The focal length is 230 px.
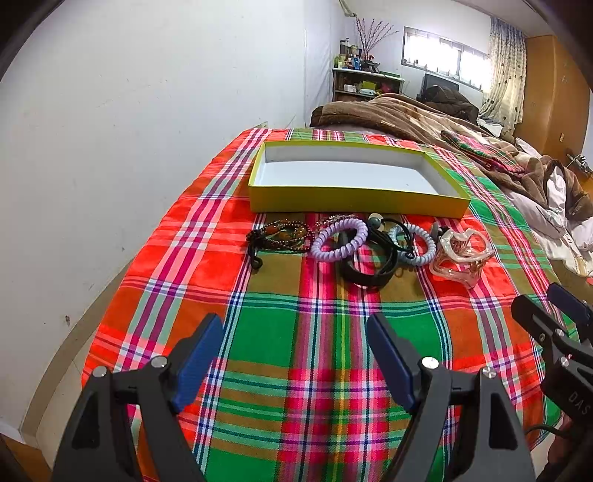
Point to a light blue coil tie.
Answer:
(413, 245)

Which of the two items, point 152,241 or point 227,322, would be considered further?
point 152,241

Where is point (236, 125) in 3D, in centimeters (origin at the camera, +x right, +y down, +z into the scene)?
(-29.7, -67.7, 103.1)

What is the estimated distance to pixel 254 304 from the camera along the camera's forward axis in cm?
16.8

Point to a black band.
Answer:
(367, 273)

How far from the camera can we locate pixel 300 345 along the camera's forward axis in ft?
0.473

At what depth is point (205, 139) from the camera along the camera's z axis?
89.4cm

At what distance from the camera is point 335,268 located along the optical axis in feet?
0.631

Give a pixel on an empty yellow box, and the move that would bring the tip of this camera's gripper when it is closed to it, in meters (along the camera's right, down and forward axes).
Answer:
(356, 202), offset (0.068, -0.090, 0.103)

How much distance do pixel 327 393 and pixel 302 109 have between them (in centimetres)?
191.8

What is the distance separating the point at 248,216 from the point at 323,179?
12.1 cm

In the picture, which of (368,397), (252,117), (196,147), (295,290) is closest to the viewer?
(368,397)

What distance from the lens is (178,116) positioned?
2.320 ft

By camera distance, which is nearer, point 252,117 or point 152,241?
point 152,241

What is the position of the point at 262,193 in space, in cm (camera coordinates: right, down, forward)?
(-3.1, -6.3, 22.6)

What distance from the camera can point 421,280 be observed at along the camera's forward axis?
18.1 centimetres

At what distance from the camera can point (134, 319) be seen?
0.151m

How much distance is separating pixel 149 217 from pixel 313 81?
1686 millimetres

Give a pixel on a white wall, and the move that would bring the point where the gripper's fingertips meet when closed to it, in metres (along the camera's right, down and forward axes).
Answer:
[130, 148], offset (-0.571, -0.406, 0.454)

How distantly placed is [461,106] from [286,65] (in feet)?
5.814

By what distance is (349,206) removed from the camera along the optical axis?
23.8cm

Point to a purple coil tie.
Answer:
[339, 245]

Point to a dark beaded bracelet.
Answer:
(280, 235)
